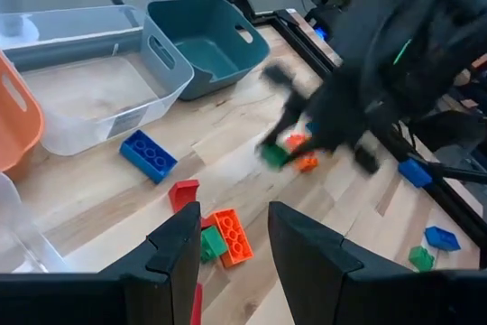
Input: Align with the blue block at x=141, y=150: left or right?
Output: The blue block at x=141, y=150? left.
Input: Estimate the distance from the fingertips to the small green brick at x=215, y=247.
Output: Distance is 23.0 centimetres.
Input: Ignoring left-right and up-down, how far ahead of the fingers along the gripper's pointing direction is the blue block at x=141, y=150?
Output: 25.1 centimetres ahead.
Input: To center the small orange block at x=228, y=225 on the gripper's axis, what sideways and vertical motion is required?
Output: Go 1.7 centimetres right and 14.1 centimetres down.
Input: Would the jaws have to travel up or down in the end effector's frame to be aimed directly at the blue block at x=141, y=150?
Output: Go down.
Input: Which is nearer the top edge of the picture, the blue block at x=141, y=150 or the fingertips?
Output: The blue block at x=141, y=150 is nearer the top of the picture than the fingertips.
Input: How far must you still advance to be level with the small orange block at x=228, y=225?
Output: Looks like 22.5 centimetres.
